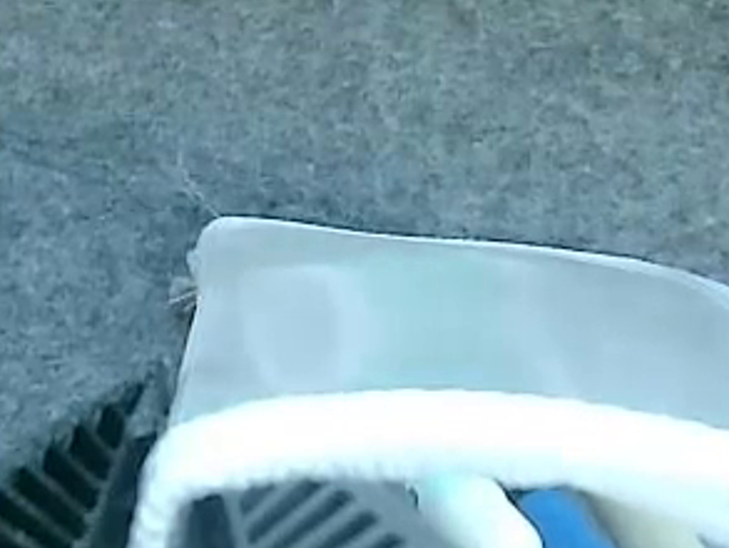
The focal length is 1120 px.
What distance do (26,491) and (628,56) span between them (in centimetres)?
23.4

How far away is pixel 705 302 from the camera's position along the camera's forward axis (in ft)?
0.923

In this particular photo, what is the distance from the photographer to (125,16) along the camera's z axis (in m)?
0.300

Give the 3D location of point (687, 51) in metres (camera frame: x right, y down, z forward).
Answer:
(0.083, -0.058, 0.307)

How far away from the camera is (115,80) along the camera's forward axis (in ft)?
0.966

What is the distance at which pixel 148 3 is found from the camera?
302 millimetres

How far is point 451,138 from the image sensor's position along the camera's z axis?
0.294 metres

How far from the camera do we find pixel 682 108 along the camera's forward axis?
0.990 ft

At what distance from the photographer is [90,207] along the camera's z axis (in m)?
0.284

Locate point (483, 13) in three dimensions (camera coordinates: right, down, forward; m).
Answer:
(0.032, -0.070, 0.307)

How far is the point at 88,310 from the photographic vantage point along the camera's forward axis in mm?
275

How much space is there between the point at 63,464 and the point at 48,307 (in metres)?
0.168

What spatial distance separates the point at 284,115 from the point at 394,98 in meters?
0.029

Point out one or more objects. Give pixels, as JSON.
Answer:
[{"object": "white-capped pen", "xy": [476, 529]}]

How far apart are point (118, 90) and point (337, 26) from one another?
0.202ft
